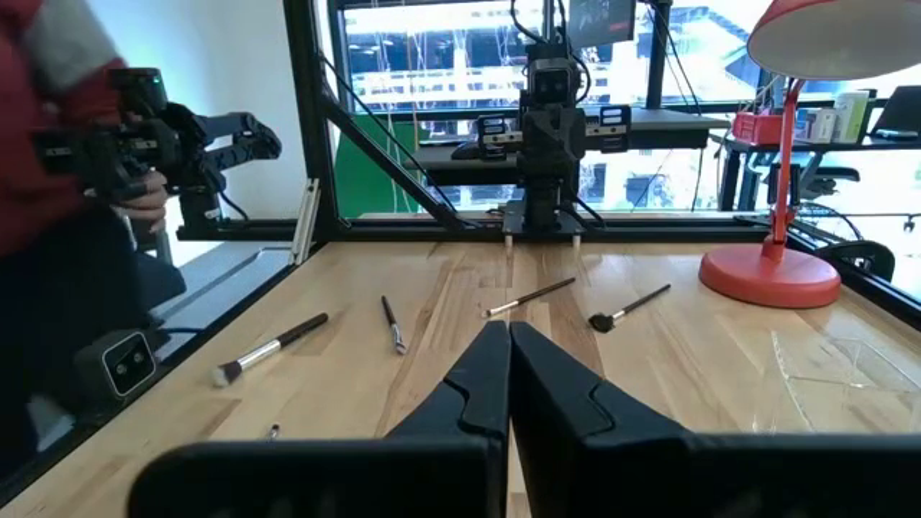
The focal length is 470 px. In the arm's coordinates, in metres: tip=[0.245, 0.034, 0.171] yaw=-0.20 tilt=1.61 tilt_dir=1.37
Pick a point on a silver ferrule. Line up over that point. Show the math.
Silver ferrule: at (261, 353)
Where the gripper would land: below the image
Gap right in the image ≈ -0.220 m
Gap up in the image ≈ 0.298 m
Image right, in the arm's axes = (cos(yaw), sin(yaw)) = (cos(-0.20), sin(-0.20)) = (0.980, -0.199)
Image up, in the arm's axes = (-sin(yaw), cos(yaw)) = (0.199, 0.980)
Move = gap right · image right + gap up · image up = -0.220 · (0.980, -0.199) + 0.298 · (0.199, 0.980) = (-0.156, 0.336) m
New position = tip + move = (0.245, 0.034) + (-0.156, 0.336) = (0.089, 0.370) m
Distance to move = √((-0.156)² + 0.336²) = 0.370 m
Lined up before the move (within 0.02 m)? 0.370 ≥ 0.02, so no
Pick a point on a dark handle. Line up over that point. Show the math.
Dark handle: at (318, 321)
Where the gripper would land: below the image
Gap right in the image ≈ -0.184 m
Gap up in the image ≈ 0.364 m
Image right, in the arm's axes = (cos(yaw), sin(yaw)) = (cos(-0.20), sin(-0.20)) = (0.980, -0.199)
Image up, in the arm's axes = (-sin(yaw), cos(yaw)) = (0.199, 0.980)
Move = gap right · image right + gap up · image up = -0.184 · (0.980, -0.199) + 0.364 · (0.199, 0.980) = (-0.108, 0.393) m
New position = tip + move = (0.245, 0.034) + (-0.108, 0.393) = (0.137, 0.427) m
Distance to move = √((-0.108)² + 0.393²) = 0.408 m
Lined up before the move (within 0.02 m)? 0.408 ≥ 0.02, so no
